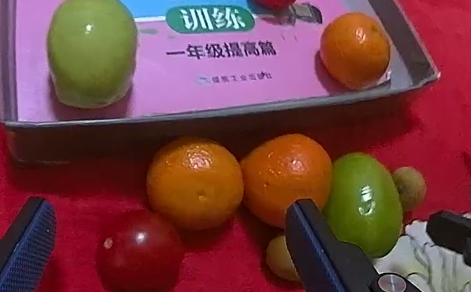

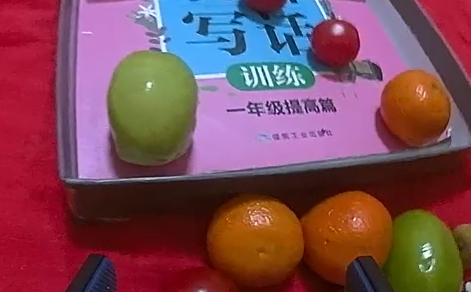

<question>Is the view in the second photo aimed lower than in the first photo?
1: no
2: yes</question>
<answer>1</answer>
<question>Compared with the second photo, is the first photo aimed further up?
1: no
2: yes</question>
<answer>1</answer>
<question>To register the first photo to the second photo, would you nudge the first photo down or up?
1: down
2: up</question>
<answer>1</answer>
